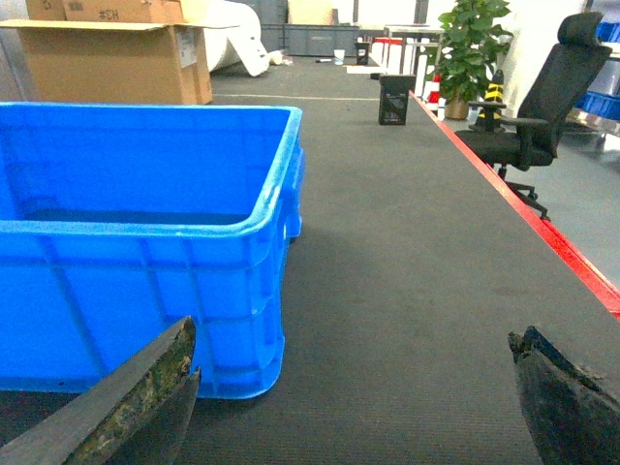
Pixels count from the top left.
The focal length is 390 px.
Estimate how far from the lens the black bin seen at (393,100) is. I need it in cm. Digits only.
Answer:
108.3
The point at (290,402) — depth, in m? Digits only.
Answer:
0.329
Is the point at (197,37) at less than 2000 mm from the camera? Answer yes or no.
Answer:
yes
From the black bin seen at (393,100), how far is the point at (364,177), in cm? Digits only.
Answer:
42.1
